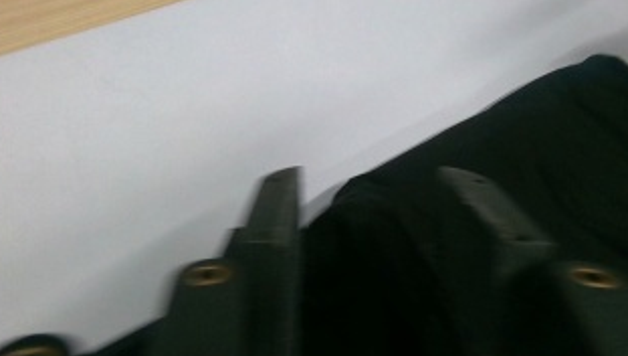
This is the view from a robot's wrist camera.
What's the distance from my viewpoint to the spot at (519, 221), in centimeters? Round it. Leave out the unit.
8

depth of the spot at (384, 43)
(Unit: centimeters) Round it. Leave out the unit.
22

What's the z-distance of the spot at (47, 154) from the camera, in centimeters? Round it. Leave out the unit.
16

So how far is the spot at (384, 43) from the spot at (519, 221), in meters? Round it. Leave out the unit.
0.16

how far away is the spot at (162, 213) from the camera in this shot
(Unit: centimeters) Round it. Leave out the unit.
16

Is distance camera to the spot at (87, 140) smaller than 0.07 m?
no

